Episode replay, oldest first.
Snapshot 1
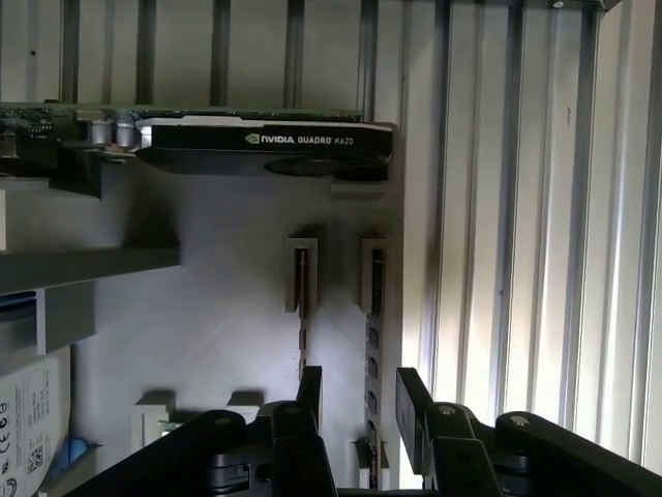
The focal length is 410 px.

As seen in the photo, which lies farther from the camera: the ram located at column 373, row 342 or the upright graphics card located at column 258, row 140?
the ram
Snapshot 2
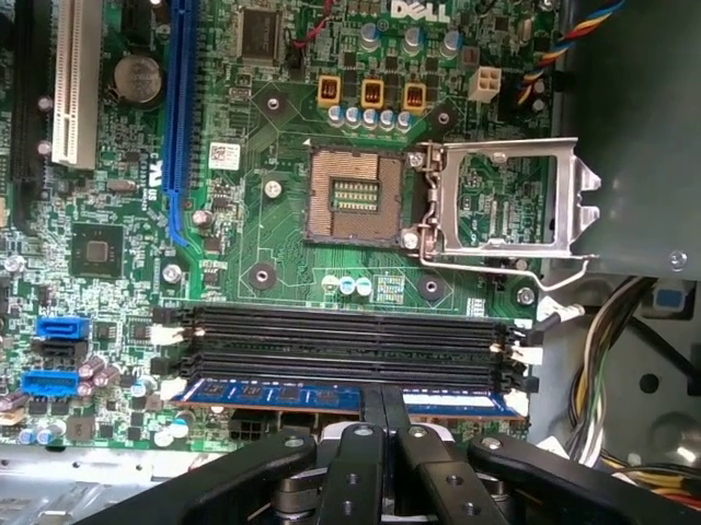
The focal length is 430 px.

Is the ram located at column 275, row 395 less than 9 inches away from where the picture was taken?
yes
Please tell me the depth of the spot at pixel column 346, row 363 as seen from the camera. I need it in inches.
7.4 inches
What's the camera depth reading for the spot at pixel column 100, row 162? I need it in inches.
7.3 inches
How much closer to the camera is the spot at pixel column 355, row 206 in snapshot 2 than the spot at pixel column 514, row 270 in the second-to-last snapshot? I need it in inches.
1.2 inches
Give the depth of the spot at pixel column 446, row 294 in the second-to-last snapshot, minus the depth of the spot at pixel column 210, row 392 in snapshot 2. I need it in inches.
1.8 inches
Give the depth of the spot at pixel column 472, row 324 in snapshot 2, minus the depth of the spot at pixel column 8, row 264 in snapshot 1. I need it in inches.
3.7 inches
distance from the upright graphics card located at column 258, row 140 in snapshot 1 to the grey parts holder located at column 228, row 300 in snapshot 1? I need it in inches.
4.0 inches
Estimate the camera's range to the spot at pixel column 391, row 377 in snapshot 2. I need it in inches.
7.4 inches
